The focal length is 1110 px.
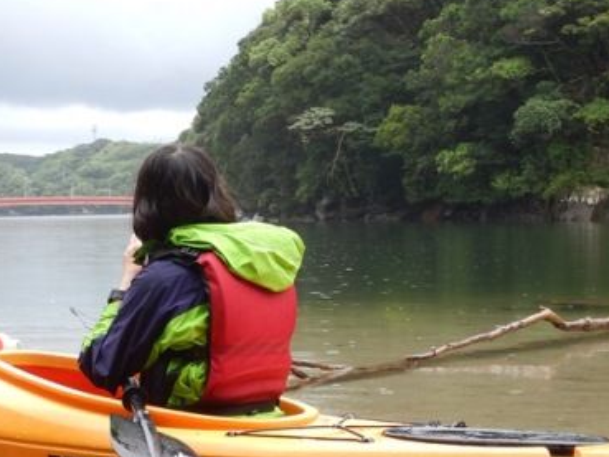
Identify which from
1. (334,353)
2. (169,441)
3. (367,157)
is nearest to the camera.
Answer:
(169,441)

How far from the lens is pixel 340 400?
19.7 feet

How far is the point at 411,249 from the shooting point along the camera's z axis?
21.6 metres

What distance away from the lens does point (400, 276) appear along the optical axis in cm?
1501

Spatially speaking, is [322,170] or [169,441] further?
[322,170]

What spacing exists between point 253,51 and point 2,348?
4558cm

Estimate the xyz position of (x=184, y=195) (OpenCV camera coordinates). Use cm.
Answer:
(-41, -11, 375)

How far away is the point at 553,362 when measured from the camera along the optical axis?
7.55 metres

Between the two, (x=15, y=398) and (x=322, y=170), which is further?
(x=322, y=170)

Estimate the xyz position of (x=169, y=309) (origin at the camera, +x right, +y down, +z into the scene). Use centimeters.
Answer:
(-45, 27, 363)

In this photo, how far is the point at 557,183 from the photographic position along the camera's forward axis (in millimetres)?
33189

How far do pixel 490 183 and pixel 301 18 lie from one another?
1572 cm

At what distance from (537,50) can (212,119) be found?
26.2 m

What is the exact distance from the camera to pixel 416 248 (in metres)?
22.3

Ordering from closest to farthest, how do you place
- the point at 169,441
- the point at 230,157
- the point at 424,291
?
the point at 169,441
the point at 424,291
the point at 230,157

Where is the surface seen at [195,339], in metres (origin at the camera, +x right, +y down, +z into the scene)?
(-0.37, 0.37, 3.70)

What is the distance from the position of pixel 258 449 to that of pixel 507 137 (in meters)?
32.1

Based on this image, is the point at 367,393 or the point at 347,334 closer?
the point at 367,393

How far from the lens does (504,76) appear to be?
3292 cm

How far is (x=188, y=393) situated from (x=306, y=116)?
3660 centimetres

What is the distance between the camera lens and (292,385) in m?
6.47

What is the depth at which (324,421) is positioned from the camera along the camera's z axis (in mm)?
3984

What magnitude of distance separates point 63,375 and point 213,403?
3.67 feet
